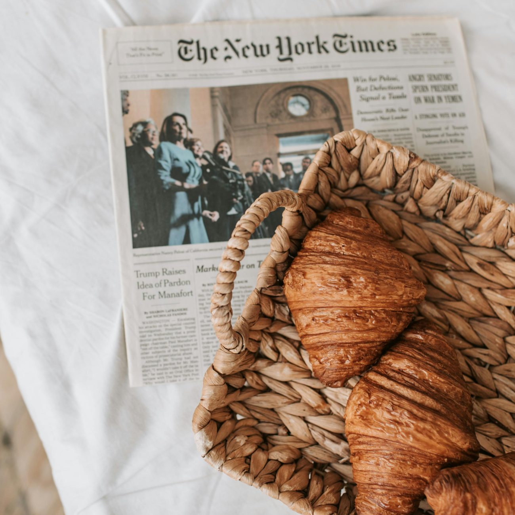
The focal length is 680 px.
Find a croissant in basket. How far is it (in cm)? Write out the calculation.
Location: (348, 294)
Opposite edges: (342, 384), (355, 209)
Span in pixels = √((355 - 342)² + (384 - 209)²) = 175 px
Physical span ≈ 12.4 cm
Depth = focal length × physical span / span in pixels = 680 × 12.4 / 175 = 48.2 cm
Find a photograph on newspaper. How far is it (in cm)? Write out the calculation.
Location: (222, 152)
Opposite edges: (129, 195), (350, 97)
Span in pixels = √((350 - 129)² + (195 - 97)²) = 242 px
Physical span ≈ 21.7 cm
Depth = focal length × physical span / span in pixels = 680 × 21.7 / 242 = 61.0 cm
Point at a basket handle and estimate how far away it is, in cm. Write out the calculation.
Location: (232, 266)
Opposite edges: (220, 343), (272, 191)
Span in pixels = √((272 - 220)² + (343 - 191)²) = 161 px
Physical span ≈ 10.9 cm
Depth = focal length × physical span / span in pixels = 680 × 10.9 / 161 = 46.0 cm
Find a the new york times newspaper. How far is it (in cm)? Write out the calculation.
Location: (253, 147)
Opposite edges: (120, 246), (442, 17)
Span in pixels = √((442 - 120)² + (246 - 17)²) = 395 px
Physical span ≈ 35.6 cm
Depth = focal length × physical span / span in pixels = 680 × 35.6 / 395 = 61.3 cm
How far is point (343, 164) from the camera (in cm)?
52.6
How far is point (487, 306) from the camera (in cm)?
53.8
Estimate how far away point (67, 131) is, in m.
0.613
